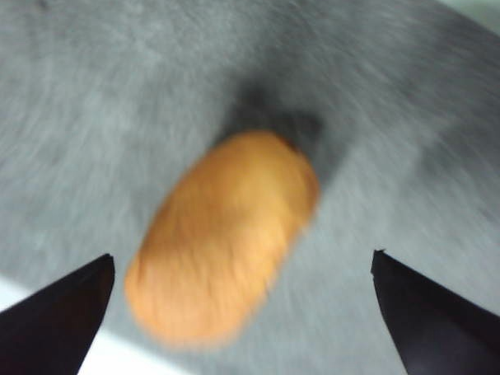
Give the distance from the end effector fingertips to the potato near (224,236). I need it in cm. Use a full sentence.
The gap from the gripper tips to the potato near (224,236) is around 1.2 cm.
